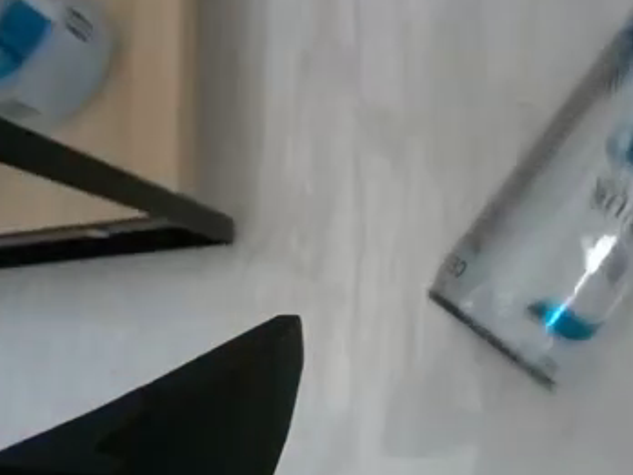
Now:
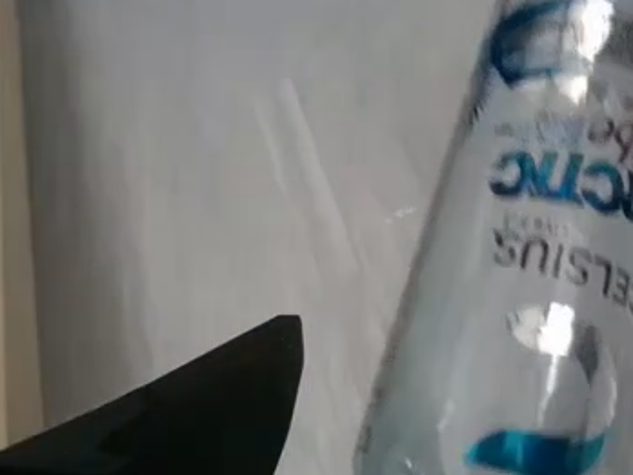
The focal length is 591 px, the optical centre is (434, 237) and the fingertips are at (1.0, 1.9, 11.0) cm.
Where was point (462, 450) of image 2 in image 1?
[520, 299]
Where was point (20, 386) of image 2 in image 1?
[183, 131]
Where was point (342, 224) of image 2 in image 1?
[470, 106]
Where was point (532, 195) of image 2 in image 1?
[632, 165]
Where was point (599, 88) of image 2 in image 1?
out of view
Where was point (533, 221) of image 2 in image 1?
[626, 183]
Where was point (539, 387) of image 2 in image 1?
[577, 280]
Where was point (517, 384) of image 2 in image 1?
[567, 275]
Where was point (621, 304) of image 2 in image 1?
out of view
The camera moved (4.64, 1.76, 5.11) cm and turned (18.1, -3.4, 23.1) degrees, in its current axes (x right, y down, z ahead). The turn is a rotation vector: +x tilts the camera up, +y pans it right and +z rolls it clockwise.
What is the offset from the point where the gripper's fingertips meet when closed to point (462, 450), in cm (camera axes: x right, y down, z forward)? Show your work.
Same point in image 1: (520, 299)
Lens distortion: small
With the camera's turn undone = (520, 299) rotated by (-18.1, 3.4, -23.1) degrees = (622, 446)
Parallax in x = 622 - 462 = 160 px
Pixels from centre = 622 - 434 = 188 px
Depth = (focal length * move right - pixels from centre * move ahead) / parallax = (591 * 4.64 - 188 * 5.11) / 160 = (2742.24 - 960.68) / 160 = 1781.56 / 160 = 11.1 cm
Right of the camera = (x - centre x) * depth / focal length = (462 - 434) * 11.1 / 591 = 0.5 cm
Down from the camera = (y - centre y) * depth / focal length = (450 - 237) * 11.1 / 591 = 4.0 cm
Offset = (right, down, depth) - fingertips = (0.5, 4.0, 11.1) - (1.0, 1.9, 11.0) = (-0.5, 2.1, 0.1) cm
Between the fingers? no
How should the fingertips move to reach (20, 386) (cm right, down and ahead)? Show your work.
Same point in image 1: (183, 131)
Lens distortion: small
With the camera's turn undone = (183, 131) rotated by (-18.1, 3.4, -23.1) degrees = (235, 415)
Parallax in x = 235 - 20 = 215 px
Pixels from centre = 235 - 434 = -199 px
Depth = (focal length * move right - pixels from centre * move ahead) / parallax = (591 * 4.64 - (-199) * 5.11) / 215 = (2742.24 - (-1016.89)) / 215 = 3759.13 / 215 = 17.5 cm
Right of the camera: about -12.4 cm
Down from the camera: about 4.5 cm
Offset = (right, down, depth) - fingertips = (-12.4, 4.5, 17.5) - (1.0, 1.9, 11.0) = (-13.4, 2.6, 6.5) cm
Between the fingers? no
